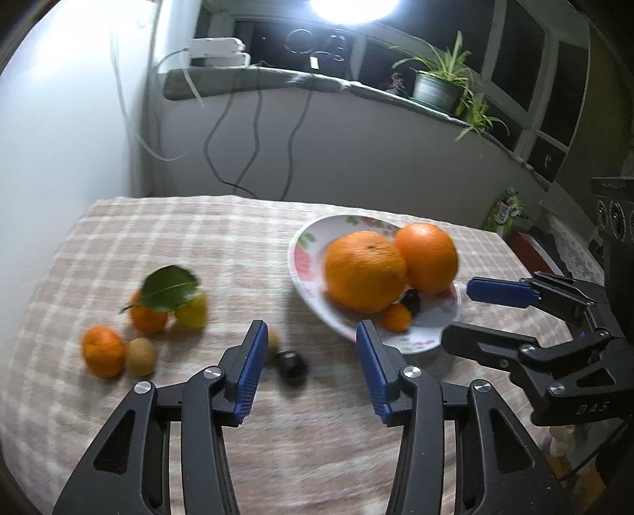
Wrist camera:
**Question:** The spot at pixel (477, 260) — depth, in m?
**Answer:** 0.340 m

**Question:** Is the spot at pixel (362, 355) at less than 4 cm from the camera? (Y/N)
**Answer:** N

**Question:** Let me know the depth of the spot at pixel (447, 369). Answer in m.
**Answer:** 0.185 m

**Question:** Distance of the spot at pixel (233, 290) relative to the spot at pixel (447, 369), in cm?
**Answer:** 21.2 cm

